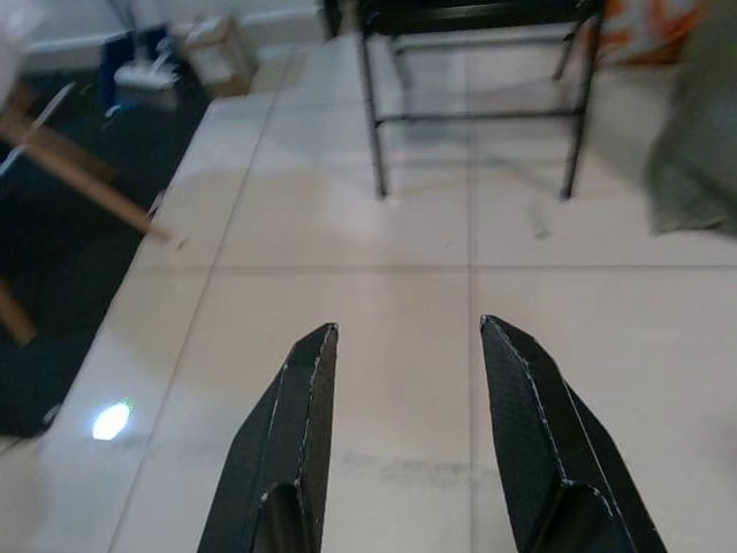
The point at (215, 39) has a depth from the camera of 118.3 centimetres.
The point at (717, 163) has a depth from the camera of 80.1 centimetres.
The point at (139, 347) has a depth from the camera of 90.9 centimetres.
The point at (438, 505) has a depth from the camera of 67.5 centimetres.
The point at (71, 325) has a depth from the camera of 96.0 centimetres.
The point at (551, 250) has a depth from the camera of 86.9 centimetres.
